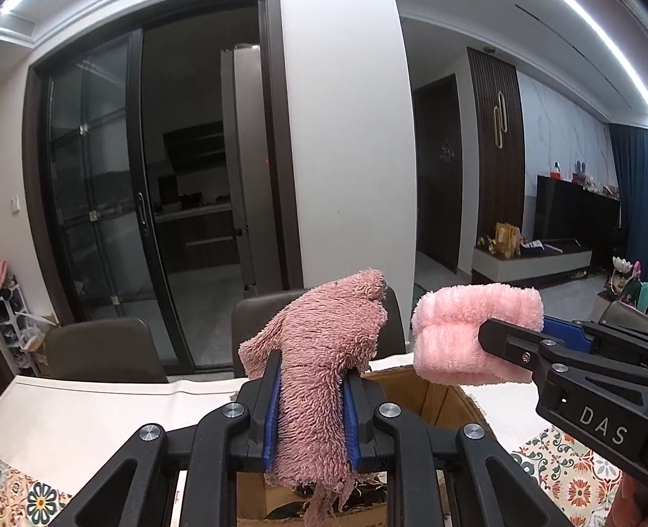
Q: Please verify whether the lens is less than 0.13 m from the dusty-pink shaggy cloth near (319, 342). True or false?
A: true
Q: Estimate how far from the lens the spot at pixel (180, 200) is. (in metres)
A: roughly 3.10 m
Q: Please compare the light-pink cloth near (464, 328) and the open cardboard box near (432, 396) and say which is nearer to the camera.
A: the light-pink cloth
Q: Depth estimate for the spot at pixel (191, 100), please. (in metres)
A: roughly 2.62 m
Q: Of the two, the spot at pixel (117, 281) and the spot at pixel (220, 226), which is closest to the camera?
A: the spot at pixel (117, 281)
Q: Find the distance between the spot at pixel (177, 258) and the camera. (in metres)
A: roughly 3.03 m
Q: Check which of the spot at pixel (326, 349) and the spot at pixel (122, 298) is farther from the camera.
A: the spot at pixel (122, 298)
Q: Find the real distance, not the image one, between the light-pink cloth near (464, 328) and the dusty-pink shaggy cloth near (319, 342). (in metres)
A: roughly 0.09 m
